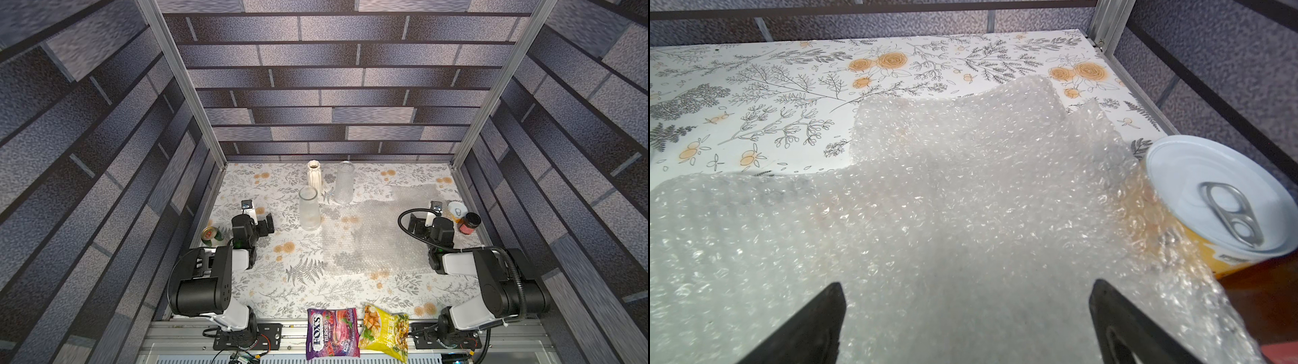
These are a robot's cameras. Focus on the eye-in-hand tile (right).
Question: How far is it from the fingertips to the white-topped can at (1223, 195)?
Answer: The gap is 6.1 in.

